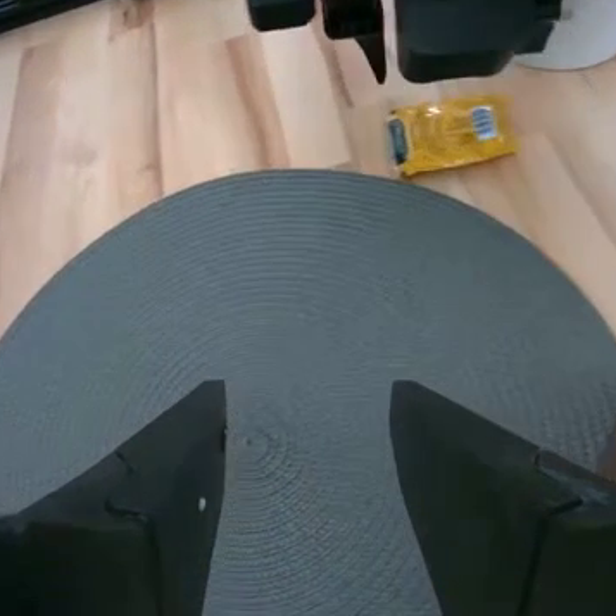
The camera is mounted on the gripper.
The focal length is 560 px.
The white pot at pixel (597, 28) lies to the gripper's right.
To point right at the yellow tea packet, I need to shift 11.1 centimetres right and 3.5 centimetres up.
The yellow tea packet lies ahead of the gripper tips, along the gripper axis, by 27.8 centimetres.
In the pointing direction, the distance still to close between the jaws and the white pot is 28.3 centimetres.
